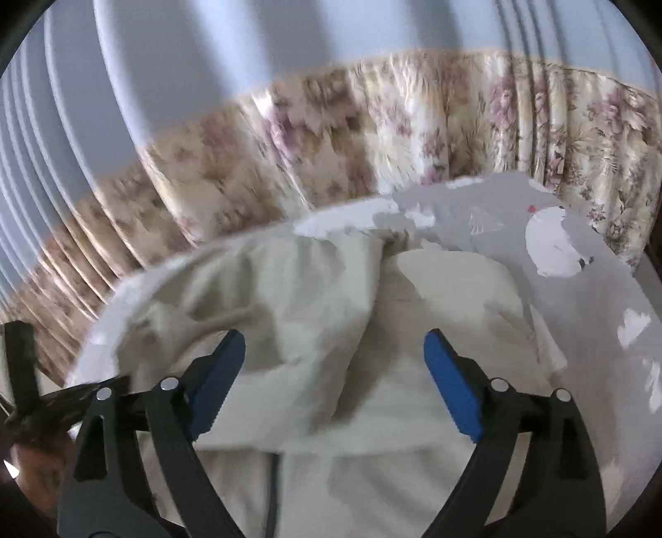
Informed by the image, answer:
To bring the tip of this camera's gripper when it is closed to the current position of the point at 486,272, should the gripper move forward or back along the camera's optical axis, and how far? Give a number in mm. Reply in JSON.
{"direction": "forward", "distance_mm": 59}

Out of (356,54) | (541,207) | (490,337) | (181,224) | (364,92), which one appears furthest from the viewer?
(181,224)

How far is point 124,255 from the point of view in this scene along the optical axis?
1.759 feet

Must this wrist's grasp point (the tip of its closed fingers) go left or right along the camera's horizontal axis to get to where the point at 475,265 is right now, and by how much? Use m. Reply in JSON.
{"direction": "right", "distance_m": 0.124}

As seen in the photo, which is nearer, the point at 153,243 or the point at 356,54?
the point at 356,54

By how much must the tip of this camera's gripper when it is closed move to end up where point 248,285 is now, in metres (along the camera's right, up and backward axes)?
(-0.082, 0.017, -0.108)

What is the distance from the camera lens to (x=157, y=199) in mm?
518

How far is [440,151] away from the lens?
0.422 m

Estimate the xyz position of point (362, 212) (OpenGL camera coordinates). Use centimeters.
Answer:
(5.0, 8.5, -40.1)

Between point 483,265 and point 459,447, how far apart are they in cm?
15.1

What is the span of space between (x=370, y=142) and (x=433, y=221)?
0.260 metres

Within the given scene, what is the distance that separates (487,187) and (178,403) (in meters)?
0.465

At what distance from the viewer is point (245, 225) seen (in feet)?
1.828

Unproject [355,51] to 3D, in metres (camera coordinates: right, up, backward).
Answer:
(0.044, 0.396, -0.345)

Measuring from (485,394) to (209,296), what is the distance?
0.808ft

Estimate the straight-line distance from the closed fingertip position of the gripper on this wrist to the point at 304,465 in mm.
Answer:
129

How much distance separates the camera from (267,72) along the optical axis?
336mm

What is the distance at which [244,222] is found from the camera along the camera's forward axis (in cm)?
55.3

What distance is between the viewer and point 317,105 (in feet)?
1.350

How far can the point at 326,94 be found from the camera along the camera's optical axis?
41.4cm

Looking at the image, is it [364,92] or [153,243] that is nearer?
[364,92]

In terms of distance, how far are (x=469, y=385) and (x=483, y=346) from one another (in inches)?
3.66

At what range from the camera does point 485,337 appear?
148 millimetres

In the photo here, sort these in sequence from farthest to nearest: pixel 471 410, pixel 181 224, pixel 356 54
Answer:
pixel 181 224
pixel 356 54
pixel 471 410

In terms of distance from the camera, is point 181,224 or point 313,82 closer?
point 313,82

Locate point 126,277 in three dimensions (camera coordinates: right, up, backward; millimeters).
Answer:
(-570, -34, -539)

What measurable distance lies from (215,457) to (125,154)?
61.6 cm
